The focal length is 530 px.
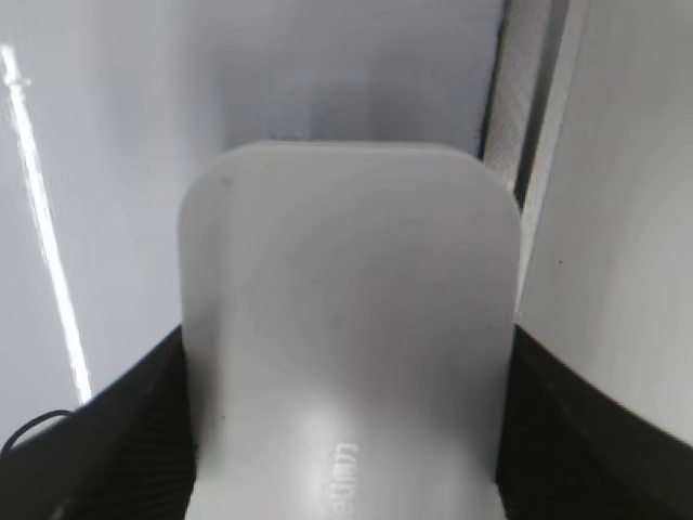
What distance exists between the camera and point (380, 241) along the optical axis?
0.101 m

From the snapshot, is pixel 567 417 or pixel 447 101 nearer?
pixel 567 417

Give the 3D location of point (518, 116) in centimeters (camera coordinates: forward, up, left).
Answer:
(13.8, 3.2, -4.4)

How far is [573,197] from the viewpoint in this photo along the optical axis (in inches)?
5.82

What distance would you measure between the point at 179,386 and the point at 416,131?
0.084m

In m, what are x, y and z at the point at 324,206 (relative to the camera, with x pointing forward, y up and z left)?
(0.100, 0.006, 0.005)

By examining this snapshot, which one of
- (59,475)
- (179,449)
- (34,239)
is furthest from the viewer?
(34,239)

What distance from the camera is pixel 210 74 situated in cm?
13.4

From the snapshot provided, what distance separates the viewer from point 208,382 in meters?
0.106

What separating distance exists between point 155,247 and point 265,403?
0.221 ft

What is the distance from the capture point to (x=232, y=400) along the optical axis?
107 mm

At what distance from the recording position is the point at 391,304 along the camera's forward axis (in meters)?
0.103

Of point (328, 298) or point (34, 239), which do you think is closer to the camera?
point (328, 298)

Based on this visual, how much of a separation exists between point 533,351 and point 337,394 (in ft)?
0.127

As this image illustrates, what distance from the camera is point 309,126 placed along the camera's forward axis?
13.8cm

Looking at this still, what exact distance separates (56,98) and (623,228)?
0.513 ft

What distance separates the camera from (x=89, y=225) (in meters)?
0.152

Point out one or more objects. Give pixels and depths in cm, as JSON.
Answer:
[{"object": "eraser", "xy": [347, 326], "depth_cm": 10.4}]
